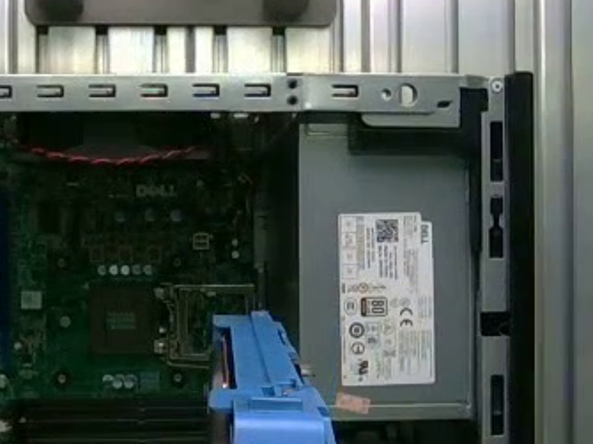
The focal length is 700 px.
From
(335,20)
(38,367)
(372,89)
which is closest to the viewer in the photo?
(372,89)

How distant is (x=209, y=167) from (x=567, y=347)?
27.5cm

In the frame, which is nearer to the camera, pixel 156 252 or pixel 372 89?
pixel 372 89

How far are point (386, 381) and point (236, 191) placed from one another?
6.95 inches

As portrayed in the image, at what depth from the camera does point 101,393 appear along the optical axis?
441mm

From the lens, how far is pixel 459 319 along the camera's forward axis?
0.326m

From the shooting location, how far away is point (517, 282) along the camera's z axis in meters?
0.318

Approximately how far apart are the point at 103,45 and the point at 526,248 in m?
0.300

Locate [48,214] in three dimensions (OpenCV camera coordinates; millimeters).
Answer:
(-159, -5, 435)

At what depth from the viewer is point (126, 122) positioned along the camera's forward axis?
30.6cm

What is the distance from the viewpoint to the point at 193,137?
0.314 m

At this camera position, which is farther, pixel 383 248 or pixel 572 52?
pixel 572 52

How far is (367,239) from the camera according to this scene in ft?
1.052

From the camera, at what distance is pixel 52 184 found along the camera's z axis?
436 mm

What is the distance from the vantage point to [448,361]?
1.070 feet

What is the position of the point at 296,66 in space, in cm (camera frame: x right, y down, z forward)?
(-0.1, -10.5, 47.5)

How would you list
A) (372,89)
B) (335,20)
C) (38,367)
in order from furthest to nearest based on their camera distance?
(335,20)
(38,367)
(372,89)

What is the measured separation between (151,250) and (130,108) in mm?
167

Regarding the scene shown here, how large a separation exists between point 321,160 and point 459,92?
66 mm

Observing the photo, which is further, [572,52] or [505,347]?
[572,52]

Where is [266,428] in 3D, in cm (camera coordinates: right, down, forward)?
(-0.6, 3.7, 12.7)

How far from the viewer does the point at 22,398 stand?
1.416 ft

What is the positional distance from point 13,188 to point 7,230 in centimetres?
2.8
